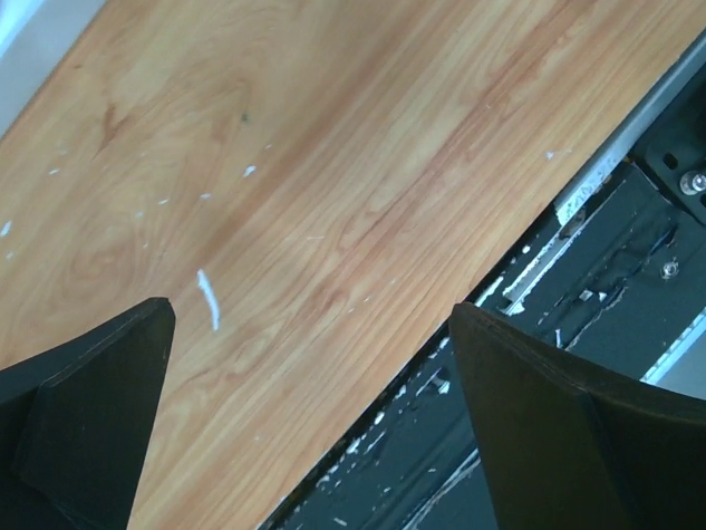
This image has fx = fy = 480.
From where this photo was taken, how far away is pixel 599,295? Measure in meters. Reply in plain English.
It's roughly 0.294 m from the lens.
What's the camera's distance to pixel 220,372? Measure in meters. Reply in plain English.
0.264 m or so.
How distant is pixel 25,289 from pixel 278,169? Measure in meters. Reply in plain English.
The distance is about 0.148 m.
Under 0.4 m from the camera, pixel 278,169? Write 1 for yes and 0 for no.
1
Tell me how far into the scene pixel 25,289 sits, measured from the camera. Measure in meters. Reply in plain English.
Maybe 0.241 m.
If I'm looking through this camera, how far away is pixel 261,138? Measure in meters. Reply in plain English.
The camera is 0.251 m from pixel 261,138.
How far back from the lens is pixel 428,93? Measure in meters. Reply in plain English.
It's about 0.262 m away.
